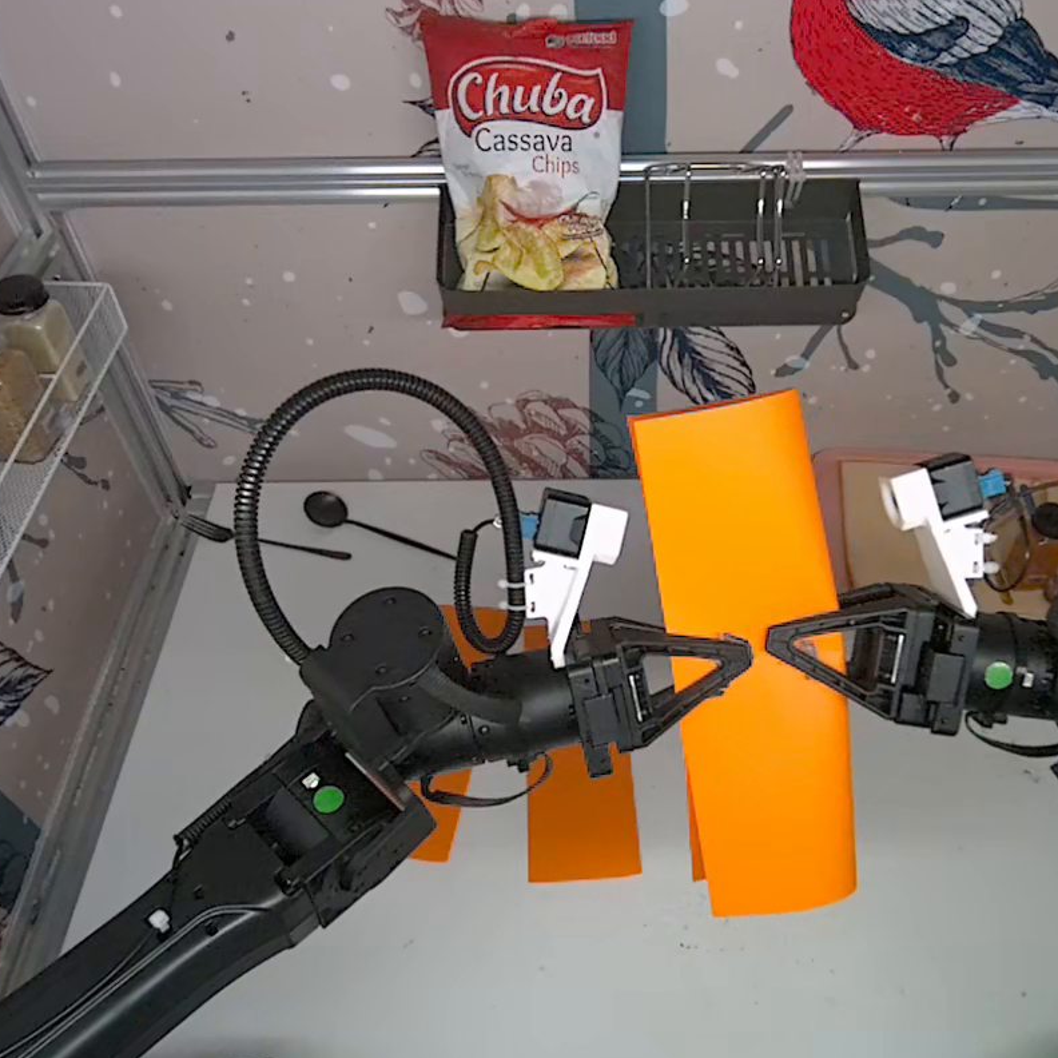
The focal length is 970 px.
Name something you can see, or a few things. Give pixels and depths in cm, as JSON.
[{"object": "left black corrugated cable", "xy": [246, 466], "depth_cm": 42.0}, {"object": "red cassava chips bag", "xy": [531, 114], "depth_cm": 83.0}, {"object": "black fork", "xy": [210, 529], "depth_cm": 120.0}, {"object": "black spoon", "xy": [323, 509], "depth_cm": 118.9}, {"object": "small amber bottle", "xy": [1051, 522], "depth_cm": 107.7}, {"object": "tan spice jar", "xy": [34, 322], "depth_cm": 81.5}]
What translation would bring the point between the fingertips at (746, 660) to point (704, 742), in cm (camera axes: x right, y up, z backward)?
-2.2, -4.8, -1.1
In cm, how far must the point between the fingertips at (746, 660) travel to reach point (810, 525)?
8.4
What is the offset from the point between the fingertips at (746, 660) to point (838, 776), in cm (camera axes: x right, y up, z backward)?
5.6, -6.9, -1.3
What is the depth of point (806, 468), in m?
0.523
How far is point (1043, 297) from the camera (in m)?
1.113
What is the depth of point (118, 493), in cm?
116.4
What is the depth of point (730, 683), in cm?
55.3
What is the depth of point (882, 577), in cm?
111.9
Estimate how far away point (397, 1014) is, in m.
0.858
